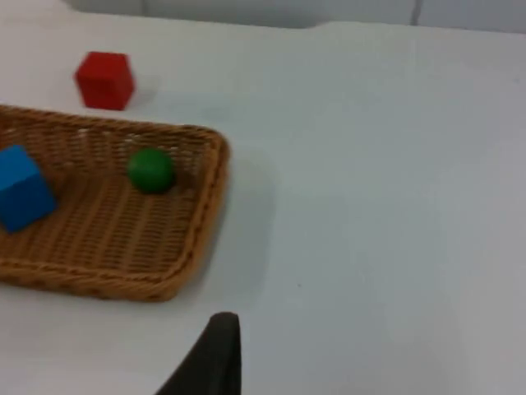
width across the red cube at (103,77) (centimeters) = 7
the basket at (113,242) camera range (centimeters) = 46
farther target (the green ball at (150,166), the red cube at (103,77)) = red cube
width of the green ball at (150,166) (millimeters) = 43
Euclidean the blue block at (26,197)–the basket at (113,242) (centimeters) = 9
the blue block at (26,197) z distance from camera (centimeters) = 46
